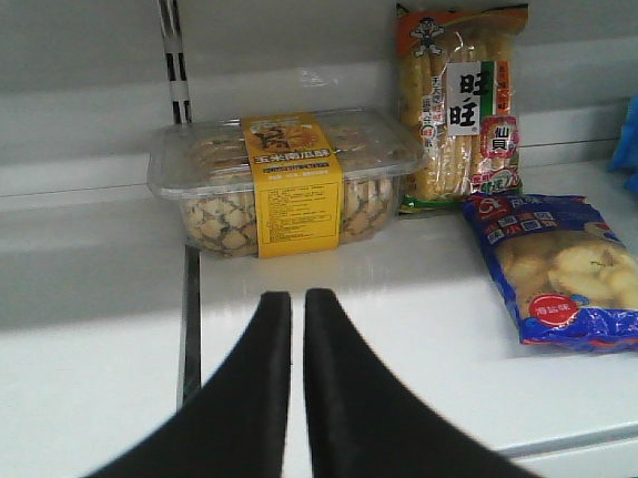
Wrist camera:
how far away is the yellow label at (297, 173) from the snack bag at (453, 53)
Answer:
About 8.3 inches.
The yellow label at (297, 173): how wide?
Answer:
About 2.9 inches.
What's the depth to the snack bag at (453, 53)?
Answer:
About 20.9 inches.
